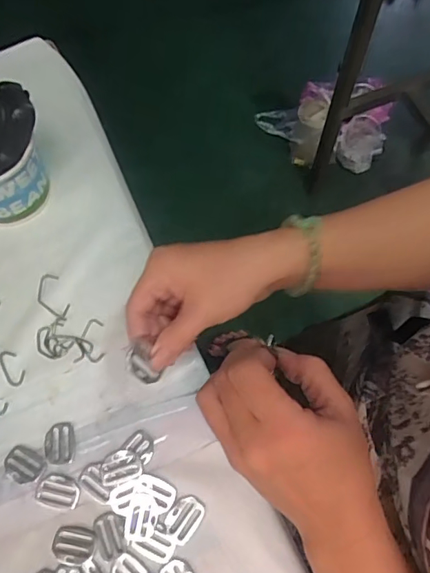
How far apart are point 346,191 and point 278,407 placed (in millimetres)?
1439

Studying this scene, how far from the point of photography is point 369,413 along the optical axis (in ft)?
1.397

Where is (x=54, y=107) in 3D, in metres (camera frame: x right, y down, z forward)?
(-0.174, -0.194, 0.528)

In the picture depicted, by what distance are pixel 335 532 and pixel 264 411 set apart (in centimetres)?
8.3

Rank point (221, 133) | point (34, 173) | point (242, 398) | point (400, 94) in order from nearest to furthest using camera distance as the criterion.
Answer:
1. point (242, 398)
2. point (34, 173)
3. point (400, 94)
4. point (221, 133)

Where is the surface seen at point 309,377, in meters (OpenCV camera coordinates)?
(0.057, 0.054, 0.284)

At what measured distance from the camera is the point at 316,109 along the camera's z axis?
4.392 ft

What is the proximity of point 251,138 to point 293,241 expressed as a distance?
117.2cm

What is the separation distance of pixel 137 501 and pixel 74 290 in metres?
0.196

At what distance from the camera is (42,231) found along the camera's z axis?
1.586 feet

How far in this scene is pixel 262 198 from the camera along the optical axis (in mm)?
1584

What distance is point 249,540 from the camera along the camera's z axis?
0.372 m

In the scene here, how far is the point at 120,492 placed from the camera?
1.247ft

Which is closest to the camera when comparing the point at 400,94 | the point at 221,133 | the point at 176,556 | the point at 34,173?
the point at 176,556

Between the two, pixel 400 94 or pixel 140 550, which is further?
pixel 400 94

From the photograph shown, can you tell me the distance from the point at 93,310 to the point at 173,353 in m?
0.142

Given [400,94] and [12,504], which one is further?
[400,94]

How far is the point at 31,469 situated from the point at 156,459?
0.331ft

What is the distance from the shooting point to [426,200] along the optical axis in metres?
0.340

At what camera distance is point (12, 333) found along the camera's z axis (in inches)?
17.16

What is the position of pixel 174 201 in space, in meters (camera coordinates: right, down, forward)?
(-0.131, -0.279, 1.586)

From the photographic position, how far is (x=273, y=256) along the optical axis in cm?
32.1

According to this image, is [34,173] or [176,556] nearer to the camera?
[176,556]
